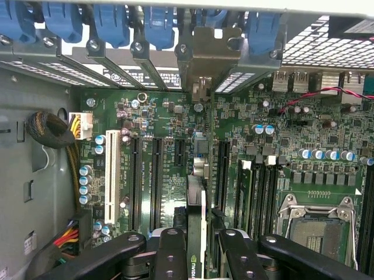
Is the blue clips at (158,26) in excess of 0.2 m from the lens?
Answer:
nope
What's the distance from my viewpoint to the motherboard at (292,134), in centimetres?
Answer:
Depth: 21.5 cm.
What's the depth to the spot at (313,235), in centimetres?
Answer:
Somewhere near 22.2 cm.
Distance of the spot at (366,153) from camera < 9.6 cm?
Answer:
nope
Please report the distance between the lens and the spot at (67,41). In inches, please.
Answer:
3.9 in, roughly.
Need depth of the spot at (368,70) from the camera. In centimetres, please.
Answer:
Looks like 17.7 cm.
